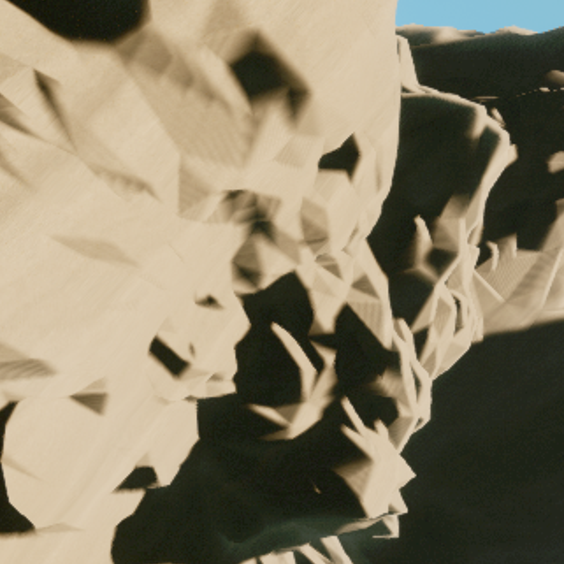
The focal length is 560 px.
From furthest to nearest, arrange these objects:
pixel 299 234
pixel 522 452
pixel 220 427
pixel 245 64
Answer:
1. pixel 522 452
2. pixel 220 427
3. pixel 299 234
4. pixel 245 64

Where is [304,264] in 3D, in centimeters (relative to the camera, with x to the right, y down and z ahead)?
(40, -32, 1217)

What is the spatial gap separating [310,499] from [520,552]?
1985 cm

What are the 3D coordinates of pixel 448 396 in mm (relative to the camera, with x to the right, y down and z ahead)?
(6611, 4759, 23848)

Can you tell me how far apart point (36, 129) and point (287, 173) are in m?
4.85

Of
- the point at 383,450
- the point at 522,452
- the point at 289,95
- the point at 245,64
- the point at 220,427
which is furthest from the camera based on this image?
the point at 522,452

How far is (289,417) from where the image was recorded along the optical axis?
40.2 ft

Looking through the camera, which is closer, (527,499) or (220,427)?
(220,427)

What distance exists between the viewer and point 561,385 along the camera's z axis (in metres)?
25.4

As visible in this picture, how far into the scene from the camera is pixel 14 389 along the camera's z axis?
22.0ft

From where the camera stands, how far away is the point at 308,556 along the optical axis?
62.3ft

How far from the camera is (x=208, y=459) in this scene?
12923mm

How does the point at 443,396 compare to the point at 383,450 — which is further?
the point at 443,396

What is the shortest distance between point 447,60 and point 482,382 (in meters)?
13.1

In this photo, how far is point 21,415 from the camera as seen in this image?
6.73 m

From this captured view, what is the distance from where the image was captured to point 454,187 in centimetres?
1501

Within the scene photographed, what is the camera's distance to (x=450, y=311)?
17746 millimetres

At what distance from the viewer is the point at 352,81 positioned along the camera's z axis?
8216mm

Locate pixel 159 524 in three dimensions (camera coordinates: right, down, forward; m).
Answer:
(-2.85, 5.60, 12.25)

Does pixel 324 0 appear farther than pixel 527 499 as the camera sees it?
No

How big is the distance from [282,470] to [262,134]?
751cm

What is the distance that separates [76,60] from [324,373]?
841cm

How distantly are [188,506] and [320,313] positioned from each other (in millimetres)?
5858
